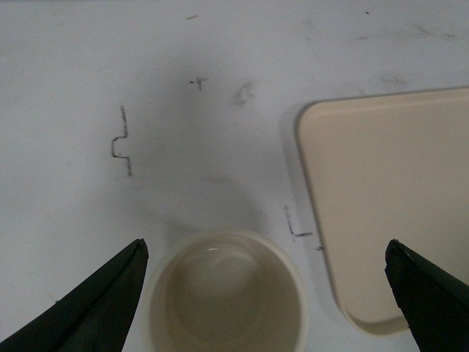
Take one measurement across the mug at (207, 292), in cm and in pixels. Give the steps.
Physical size ≈ 8.5 cm
Endpoints: (153, 292), (300, 292)
Size in pixels = 300 - 153 = 147 px
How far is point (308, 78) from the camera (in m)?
0.306
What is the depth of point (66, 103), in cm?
26.7
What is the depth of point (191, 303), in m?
0.236
